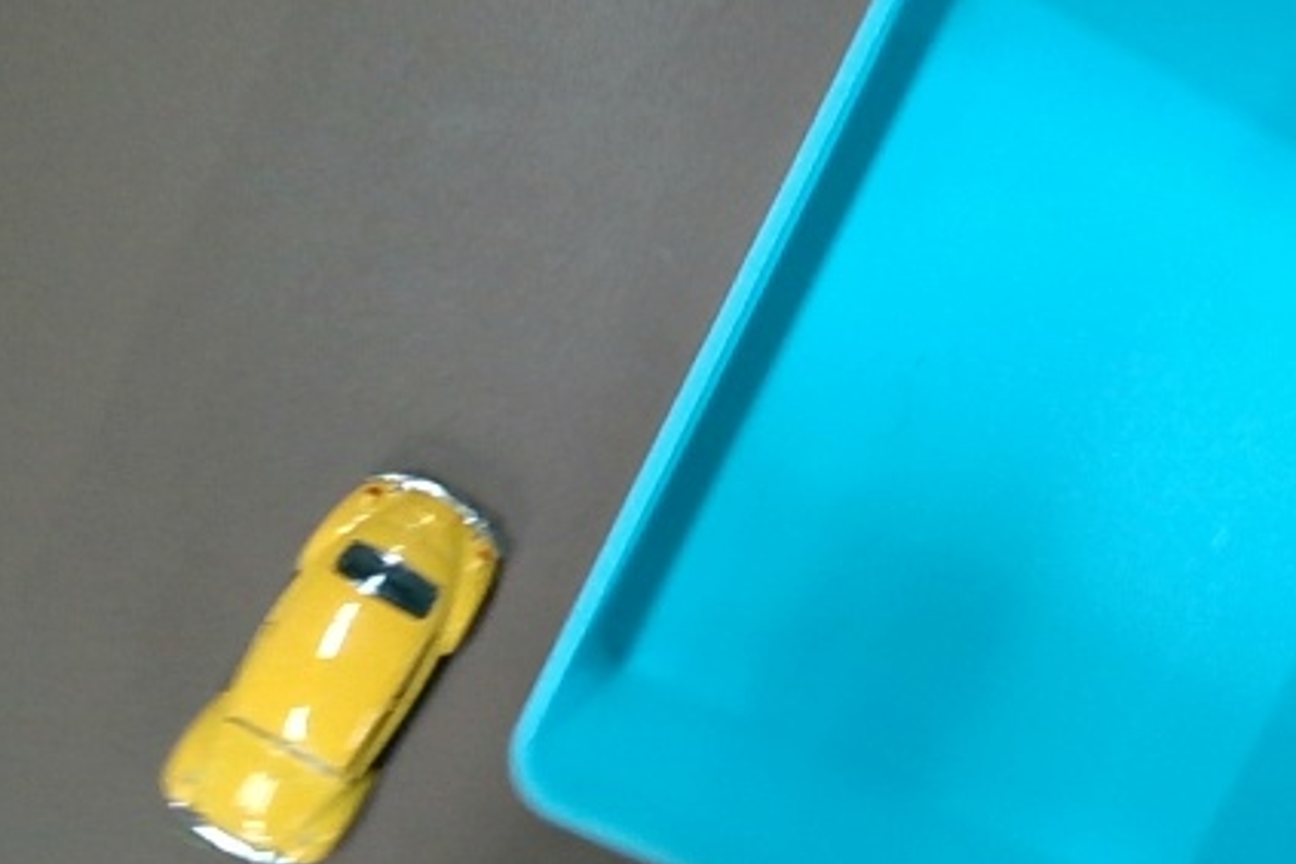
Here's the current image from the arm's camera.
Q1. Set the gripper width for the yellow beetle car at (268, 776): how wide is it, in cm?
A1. 4.2 centimetres or so.

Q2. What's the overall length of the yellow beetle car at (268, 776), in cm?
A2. Probably 10.8 centimetres.

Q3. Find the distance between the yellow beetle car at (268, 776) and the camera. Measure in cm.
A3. The depth is 29.6 centimetres.

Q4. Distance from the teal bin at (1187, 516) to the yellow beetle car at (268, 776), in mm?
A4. 260 millimetres

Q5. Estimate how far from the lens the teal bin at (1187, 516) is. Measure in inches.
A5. Around 13.6 inches.

